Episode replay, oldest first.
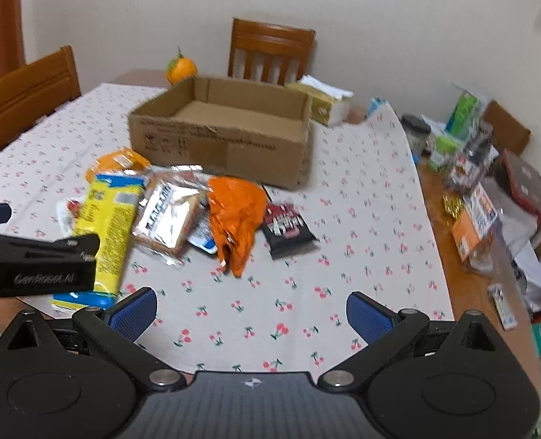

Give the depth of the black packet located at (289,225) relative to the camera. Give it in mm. 340
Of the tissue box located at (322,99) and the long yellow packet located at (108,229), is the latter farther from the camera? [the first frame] Nope
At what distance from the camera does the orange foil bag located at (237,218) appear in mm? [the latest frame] 325
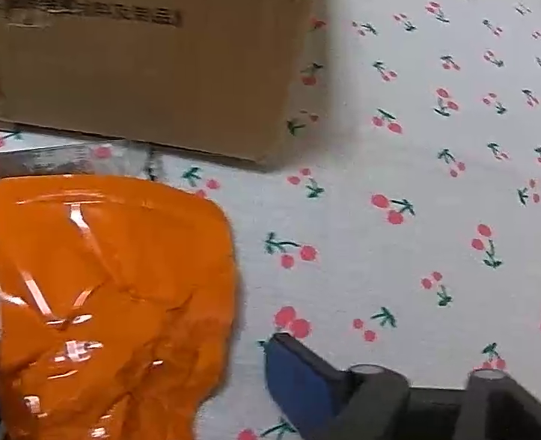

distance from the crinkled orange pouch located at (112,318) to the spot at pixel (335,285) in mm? 82
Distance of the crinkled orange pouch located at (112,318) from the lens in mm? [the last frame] 126
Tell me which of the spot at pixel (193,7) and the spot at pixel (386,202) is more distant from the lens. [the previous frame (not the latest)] spot at pixel (193,7)
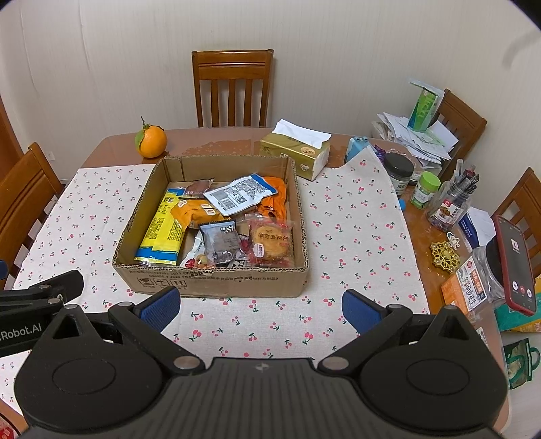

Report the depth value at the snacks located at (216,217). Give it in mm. 386
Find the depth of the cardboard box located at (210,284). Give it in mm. 312
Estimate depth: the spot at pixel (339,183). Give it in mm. 522
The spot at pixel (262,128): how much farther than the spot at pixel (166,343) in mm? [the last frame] 605
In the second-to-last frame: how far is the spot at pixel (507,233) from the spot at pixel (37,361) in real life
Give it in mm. 178
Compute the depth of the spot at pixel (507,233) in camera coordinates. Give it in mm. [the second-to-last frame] 211
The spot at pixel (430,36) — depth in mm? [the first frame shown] 1071
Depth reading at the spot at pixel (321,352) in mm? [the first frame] 248
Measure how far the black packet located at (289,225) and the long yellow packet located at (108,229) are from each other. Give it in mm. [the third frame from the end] 200
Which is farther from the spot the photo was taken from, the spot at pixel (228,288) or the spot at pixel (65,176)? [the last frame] spot at pixel (65,176)
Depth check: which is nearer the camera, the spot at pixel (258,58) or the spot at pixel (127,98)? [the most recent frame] spot at pixel (258,58)
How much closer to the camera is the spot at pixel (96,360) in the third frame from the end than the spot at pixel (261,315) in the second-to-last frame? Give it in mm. 119
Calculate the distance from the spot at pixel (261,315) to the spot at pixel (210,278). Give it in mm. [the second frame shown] 36
